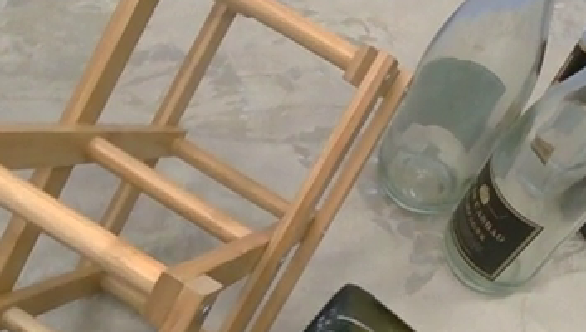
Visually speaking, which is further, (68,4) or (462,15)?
(68,4)

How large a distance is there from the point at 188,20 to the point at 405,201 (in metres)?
0.261

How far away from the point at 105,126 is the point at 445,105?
23.8 cm

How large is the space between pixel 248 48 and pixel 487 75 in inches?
10.27

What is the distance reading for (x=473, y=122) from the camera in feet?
1.664

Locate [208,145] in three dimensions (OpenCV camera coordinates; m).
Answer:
(-0.066, -0.016, 0.597)

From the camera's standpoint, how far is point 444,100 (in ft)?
1.665

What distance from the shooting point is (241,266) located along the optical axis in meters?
0.325

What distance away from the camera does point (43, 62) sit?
618 millimetres

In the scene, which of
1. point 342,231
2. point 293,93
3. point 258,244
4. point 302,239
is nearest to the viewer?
point 258,244

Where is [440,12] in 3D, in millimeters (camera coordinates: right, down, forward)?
(158, -161, 762)

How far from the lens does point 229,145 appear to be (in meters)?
0.601

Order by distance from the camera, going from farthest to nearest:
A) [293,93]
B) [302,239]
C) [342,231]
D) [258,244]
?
[293,93] > [342,231] > [302,239] > [258,244]

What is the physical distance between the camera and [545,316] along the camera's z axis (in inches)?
21.87

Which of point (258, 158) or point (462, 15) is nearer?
point (462, 15)

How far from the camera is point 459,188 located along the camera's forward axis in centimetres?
55.6

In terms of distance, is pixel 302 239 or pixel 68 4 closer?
pixel 302 239

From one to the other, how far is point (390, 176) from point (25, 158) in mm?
321

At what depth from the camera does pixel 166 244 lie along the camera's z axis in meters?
0.535

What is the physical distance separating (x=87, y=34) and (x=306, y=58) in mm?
189

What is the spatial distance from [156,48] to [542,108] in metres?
0.348

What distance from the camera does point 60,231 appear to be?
26.7cm

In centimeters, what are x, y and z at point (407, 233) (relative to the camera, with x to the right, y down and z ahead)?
(9.5, 5.5, 58.1)
